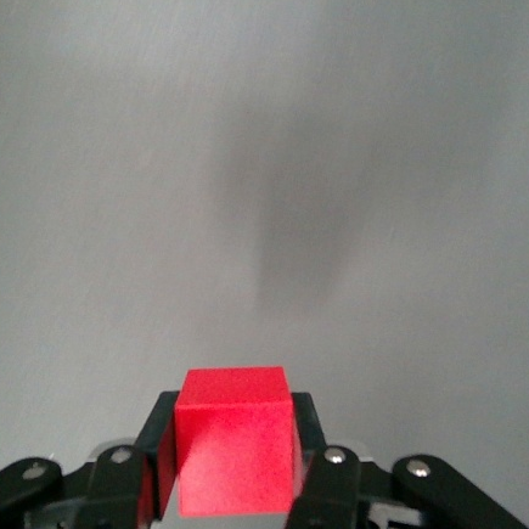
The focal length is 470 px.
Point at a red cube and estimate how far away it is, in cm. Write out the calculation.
Position in the image: (232, 440)
Endpoints: (234, 367), (241, 515)
Span in pixels = sqrt((241 - 234)^2 + (515 - 367)^2) = 148 px
True span ≈ 4.7 cm
Depth = focal length * true span / span in pixels = 470 * 4.7 / 148 = 14.9 cm
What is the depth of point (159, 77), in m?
0.236
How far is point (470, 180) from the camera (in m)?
0.250
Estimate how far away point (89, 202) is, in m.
0.239
